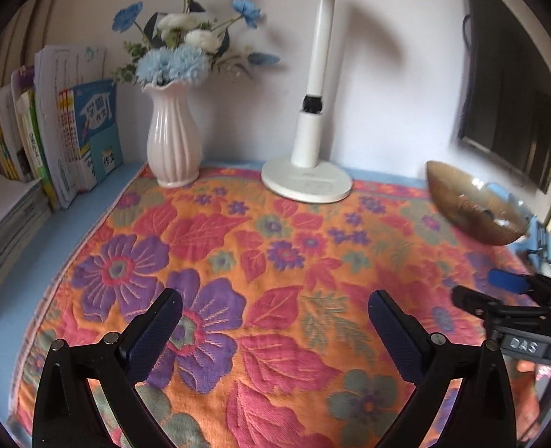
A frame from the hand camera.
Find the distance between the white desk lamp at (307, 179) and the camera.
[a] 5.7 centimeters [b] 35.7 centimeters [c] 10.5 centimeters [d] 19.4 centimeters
b
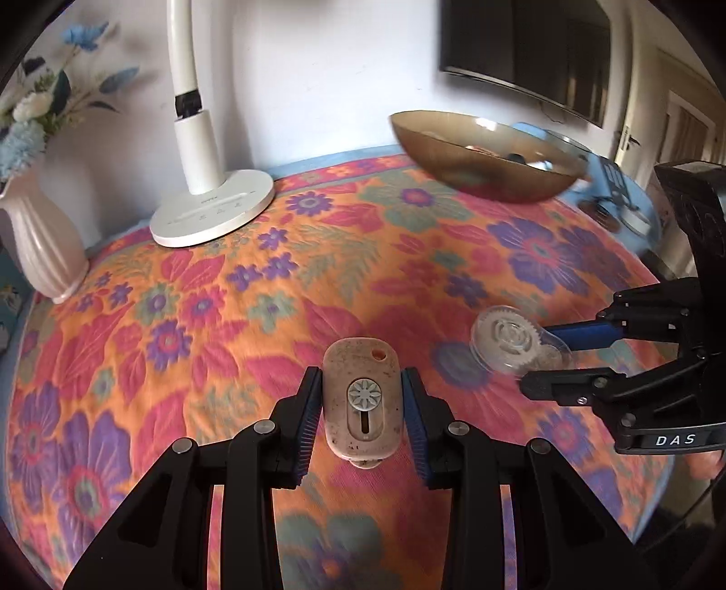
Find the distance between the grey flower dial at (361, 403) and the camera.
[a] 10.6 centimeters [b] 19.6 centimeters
a
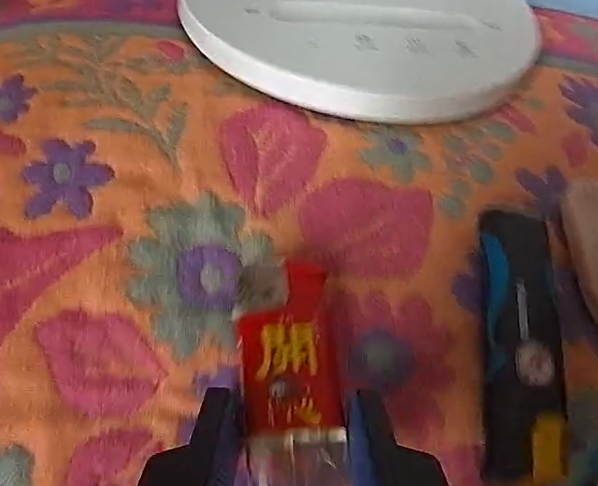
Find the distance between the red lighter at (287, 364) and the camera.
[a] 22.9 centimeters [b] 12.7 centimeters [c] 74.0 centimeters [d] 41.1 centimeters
b
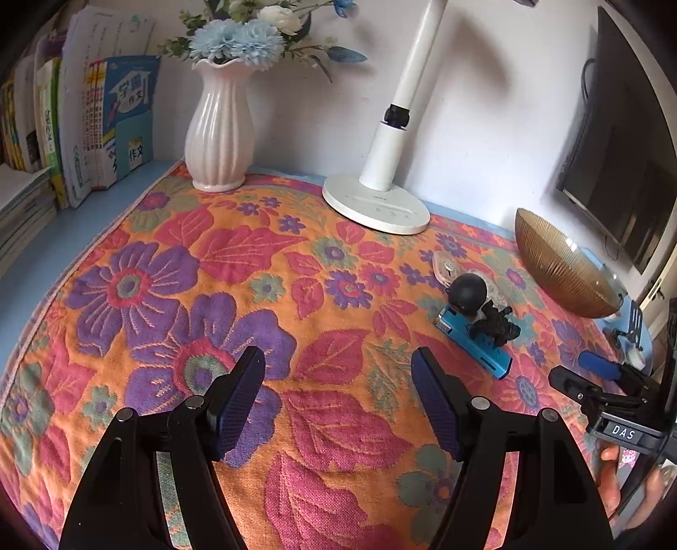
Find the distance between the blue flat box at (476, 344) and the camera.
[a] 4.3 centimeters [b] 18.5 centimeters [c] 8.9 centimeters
b
